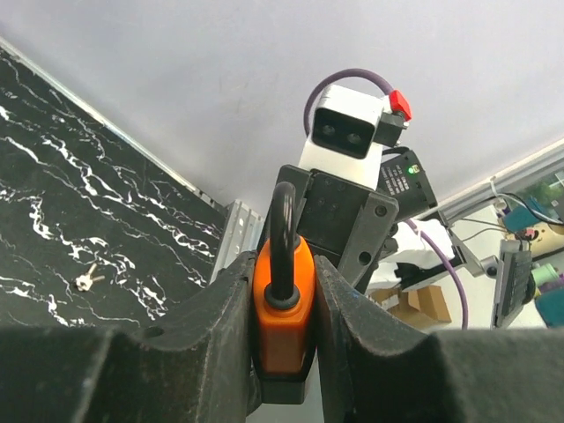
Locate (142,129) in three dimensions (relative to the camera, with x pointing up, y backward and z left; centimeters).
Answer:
(16.0, -75.2, 27.3)

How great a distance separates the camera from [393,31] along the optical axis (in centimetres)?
58.9

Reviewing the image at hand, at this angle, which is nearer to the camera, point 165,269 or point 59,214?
point 59,214

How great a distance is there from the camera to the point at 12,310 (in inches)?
17.57

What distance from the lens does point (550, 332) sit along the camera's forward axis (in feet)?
0.110

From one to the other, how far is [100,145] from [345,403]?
2.271 feet

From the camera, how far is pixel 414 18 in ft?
1.878

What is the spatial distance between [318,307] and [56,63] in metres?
0.756

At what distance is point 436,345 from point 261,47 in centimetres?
65.8

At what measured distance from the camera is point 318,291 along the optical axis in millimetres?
106

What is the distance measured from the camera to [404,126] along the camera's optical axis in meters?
0.250

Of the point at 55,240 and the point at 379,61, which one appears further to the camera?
the point at 379,61

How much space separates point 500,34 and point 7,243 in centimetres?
75.5

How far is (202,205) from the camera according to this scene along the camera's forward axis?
30.56 inches

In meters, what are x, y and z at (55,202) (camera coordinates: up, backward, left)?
(0.013, -0.551, 0.326)

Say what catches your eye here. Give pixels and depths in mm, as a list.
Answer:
- padlock [282, 313]: 108 mm

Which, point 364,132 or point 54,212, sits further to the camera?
point 54,212

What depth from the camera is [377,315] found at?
0.084 m
